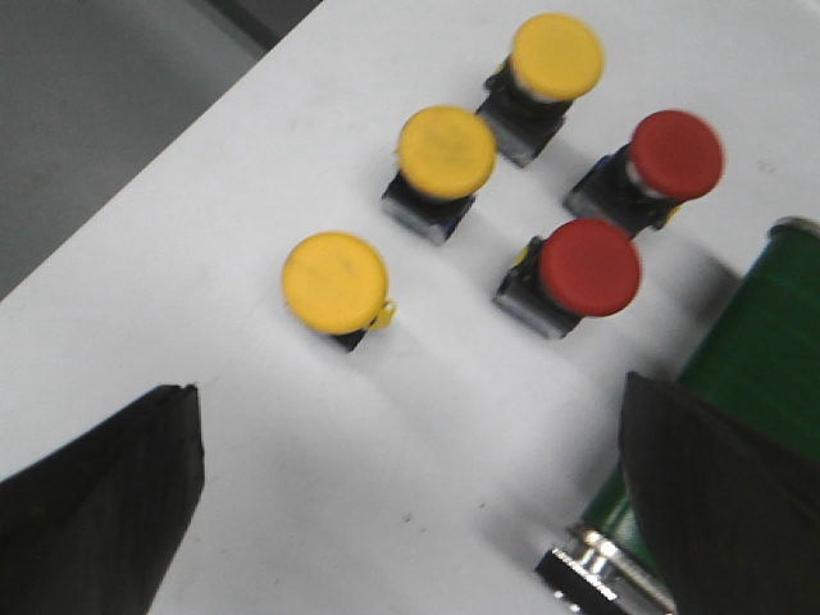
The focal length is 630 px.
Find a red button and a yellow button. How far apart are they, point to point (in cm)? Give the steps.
Red button: at (587, 263), depth ≈ 23.3 cm
Yellow button: at (445, 141), depth ≈ 23.8 cm
Difference in the image plane ≈ 7.0 cm
Depth difference = 23.8 − 23.3 = 0.5 cm
Total distance = √(difference in the image plane² + depth difference²) = √(7.0² + 0.5²) = 7.0 cm
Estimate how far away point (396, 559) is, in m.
0.275
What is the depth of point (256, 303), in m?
0.292
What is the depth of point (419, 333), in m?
0.296
